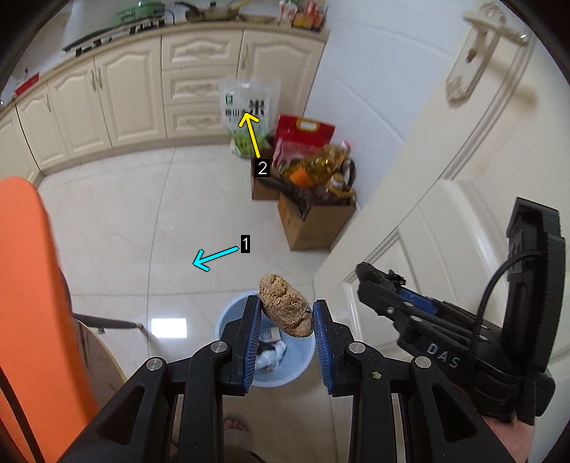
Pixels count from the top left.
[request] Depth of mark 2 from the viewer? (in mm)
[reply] 1040 millimeters
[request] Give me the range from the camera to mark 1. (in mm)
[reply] 925 millimeters
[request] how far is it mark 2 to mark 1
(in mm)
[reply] 799 millimeters
